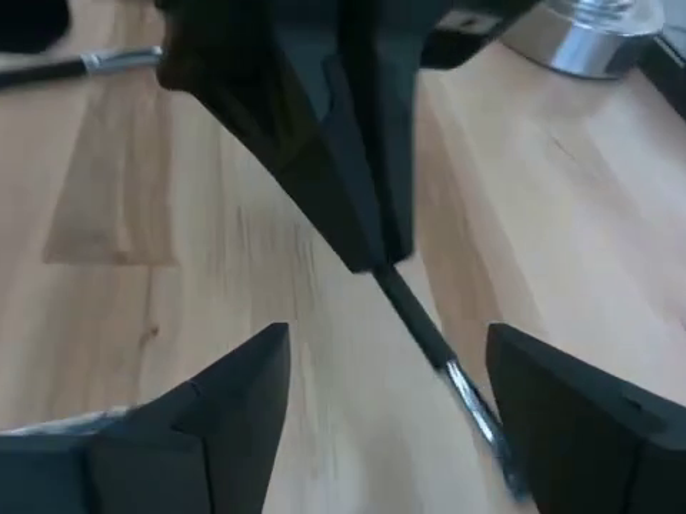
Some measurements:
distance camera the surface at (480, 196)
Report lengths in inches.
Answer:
8.3
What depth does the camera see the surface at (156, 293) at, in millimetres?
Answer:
145
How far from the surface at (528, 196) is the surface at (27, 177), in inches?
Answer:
8.1
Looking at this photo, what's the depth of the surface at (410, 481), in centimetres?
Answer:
13.0
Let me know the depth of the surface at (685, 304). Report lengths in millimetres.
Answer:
201
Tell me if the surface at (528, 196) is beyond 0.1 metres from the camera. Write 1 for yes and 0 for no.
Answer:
1
